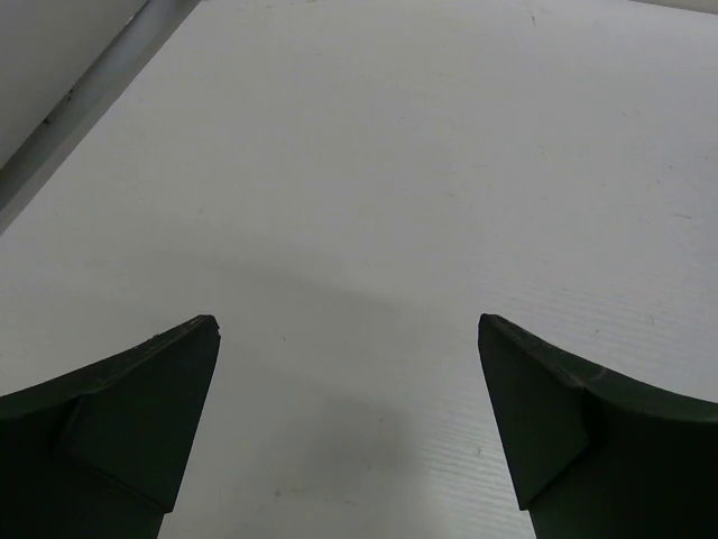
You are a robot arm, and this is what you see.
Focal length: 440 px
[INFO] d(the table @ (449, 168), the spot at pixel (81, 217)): 226 millimeters
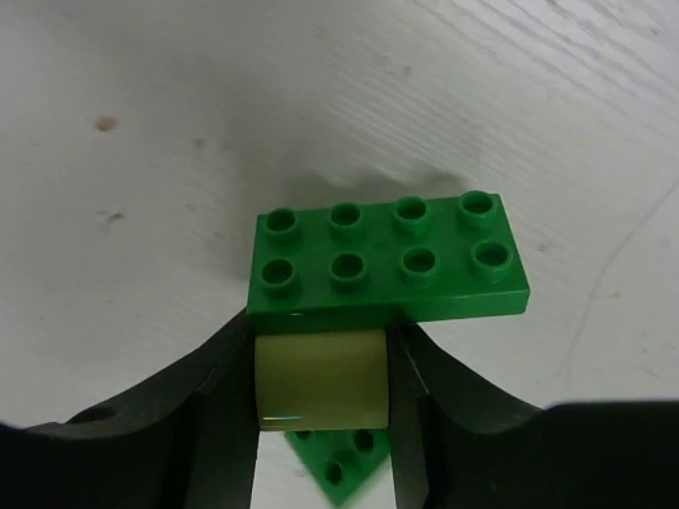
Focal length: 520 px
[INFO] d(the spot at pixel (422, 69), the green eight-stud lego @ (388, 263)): 51 millimeters
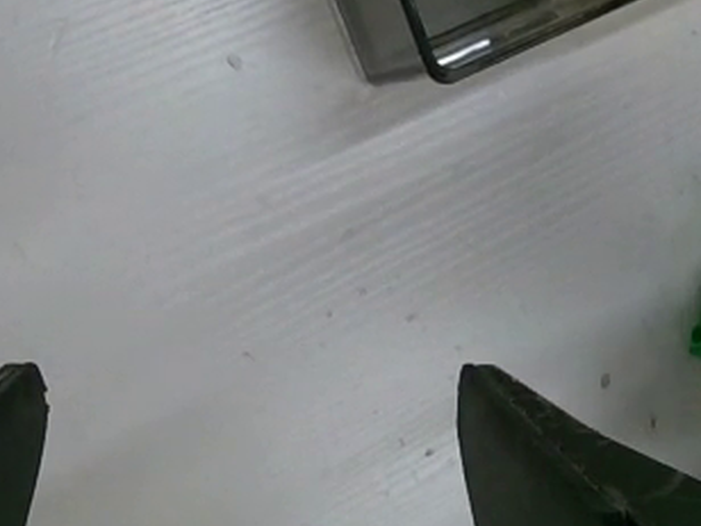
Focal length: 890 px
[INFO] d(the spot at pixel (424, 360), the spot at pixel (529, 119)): 89 millimeters
